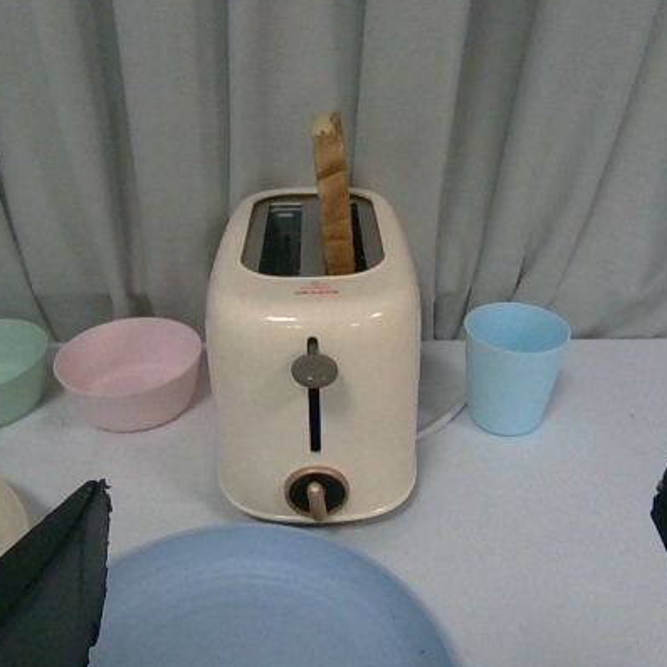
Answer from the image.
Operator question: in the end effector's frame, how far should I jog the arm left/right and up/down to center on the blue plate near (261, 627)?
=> Shift 3.0 cm to the left and 25.0 cm down.
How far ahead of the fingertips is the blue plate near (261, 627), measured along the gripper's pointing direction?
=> About 15.8 cm along the axis.
